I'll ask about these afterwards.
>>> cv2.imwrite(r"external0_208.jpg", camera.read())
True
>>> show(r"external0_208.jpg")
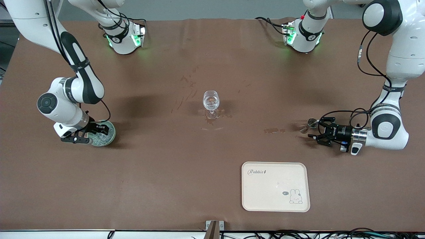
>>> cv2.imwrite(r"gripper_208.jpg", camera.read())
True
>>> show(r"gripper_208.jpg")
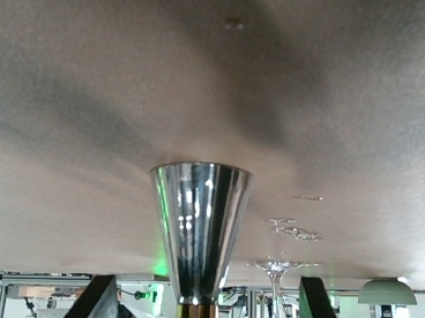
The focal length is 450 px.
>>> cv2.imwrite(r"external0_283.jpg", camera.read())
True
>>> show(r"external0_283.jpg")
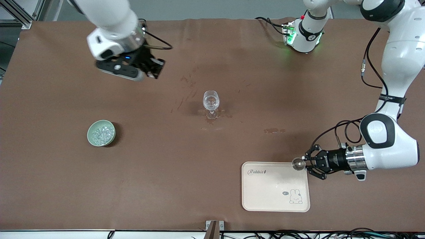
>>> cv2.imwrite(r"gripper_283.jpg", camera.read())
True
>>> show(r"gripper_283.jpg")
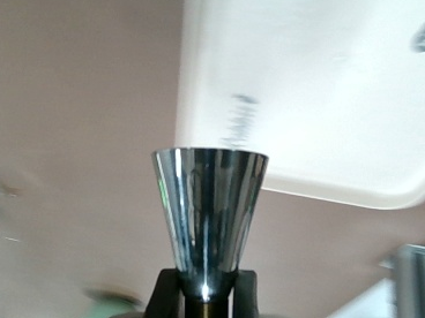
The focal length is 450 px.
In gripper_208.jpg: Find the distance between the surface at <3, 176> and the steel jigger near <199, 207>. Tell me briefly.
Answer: approx 3.4 inches
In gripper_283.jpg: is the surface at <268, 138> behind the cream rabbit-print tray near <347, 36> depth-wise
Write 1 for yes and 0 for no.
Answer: 1
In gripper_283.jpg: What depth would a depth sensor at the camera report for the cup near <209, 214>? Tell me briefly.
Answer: Close to 5.8 inches.
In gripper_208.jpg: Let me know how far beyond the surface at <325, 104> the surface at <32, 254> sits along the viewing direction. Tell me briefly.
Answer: Close to 17.9 inches.
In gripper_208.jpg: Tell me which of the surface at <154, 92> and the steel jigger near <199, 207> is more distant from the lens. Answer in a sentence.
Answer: It would be the steel jigger near <199, 207>.
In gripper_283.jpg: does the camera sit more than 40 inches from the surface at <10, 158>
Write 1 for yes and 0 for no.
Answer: 0
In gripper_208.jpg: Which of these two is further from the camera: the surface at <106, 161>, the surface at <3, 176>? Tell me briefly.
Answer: The surface at <3, 176>.
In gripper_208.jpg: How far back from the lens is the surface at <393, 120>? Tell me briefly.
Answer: Roughly 4.6 inches.
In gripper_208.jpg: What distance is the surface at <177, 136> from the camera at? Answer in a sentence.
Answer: The surface at <177, 136> sits about 5.3 inches away.
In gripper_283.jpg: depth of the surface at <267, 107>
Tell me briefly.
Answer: Somewhere near 13.3 inches.
